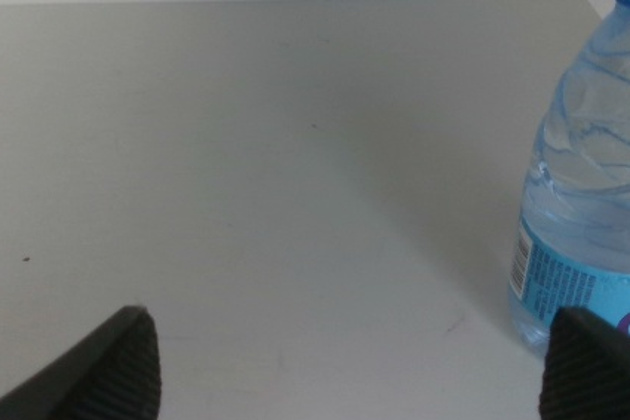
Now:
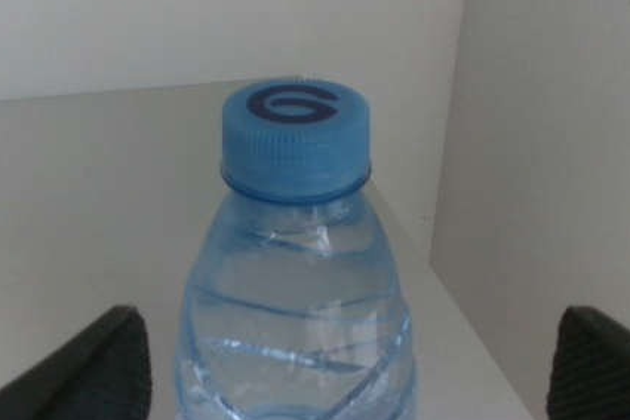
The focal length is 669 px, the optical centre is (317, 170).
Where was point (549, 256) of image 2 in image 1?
out of view
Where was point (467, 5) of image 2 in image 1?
out of view
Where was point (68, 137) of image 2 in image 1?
[380, 32]
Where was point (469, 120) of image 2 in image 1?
out of view
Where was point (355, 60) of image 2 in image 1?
out of view
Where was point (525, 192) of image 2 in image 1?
out of view
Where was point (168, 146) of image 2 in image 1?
[463, 45]
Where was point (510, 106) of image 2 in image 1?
out of view
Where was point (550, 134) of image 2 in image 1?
out of view
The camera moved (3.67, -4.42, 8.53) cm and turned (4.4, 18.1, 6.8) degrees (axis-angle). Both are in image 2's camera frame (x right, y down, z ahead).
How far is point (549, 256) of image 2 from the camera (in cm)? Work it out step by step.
Match in image 1: out of view, so can't triangulate
Estimated depth ~ 52.6 cm
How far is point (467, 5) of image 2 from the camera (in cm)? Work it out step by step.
Match in image 1: out of view, so can't triangulate
Estimated depth ~ 59.8 cm
